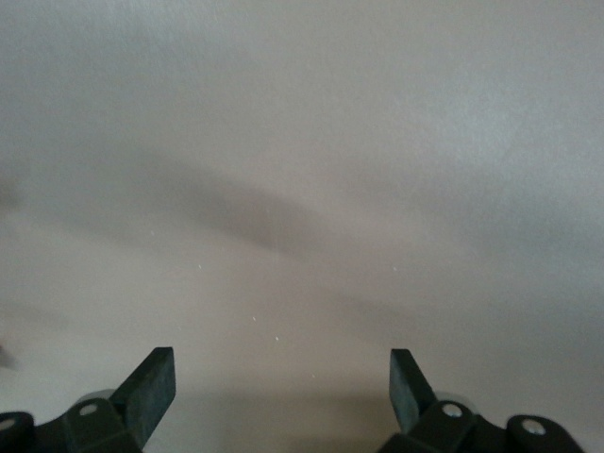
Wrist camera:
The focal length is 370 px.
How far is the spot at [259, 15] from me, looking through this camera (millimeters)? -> I'd say 219 millimeters.
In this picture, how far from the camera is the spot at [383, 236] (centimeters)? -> It's 26.4 centimeters away.
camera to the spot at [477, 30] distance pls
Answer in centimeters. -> It's about 21.7 centimeters away.
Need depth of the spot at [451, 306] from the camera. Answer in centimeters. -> Estimated at 28.1 centimeters.
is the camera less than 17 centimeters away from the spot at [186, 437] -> no
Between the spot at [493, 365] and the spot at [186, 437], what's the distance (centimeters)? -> About 28.2 centimeters apart.
